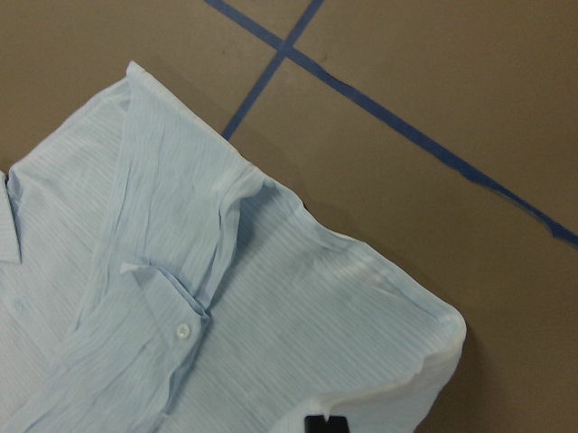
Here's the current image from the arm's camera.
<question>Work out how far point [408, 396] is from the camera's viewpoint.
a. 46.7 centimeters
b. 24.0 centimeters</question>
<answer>b</answer>
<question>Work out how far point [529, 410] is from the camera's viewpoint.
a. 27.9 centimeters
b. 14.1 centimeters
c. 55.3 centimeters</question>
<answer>a</answer>
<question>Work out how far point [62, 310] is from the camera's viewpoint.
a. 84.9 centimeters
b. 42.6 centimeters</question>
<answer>b</answer>
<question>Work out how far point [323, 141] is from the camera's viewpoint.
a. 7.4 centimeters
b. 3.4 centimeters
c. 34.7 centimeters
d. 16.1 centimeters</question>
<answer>c</answer>
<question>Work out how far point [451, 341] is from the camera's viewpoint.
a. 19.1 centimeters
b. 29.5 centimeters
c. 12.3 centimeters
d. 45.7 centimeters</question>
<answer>b</answer>
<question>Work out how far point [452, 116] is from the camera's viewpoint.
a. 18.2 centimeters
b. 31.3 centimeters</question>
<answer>b</answer>
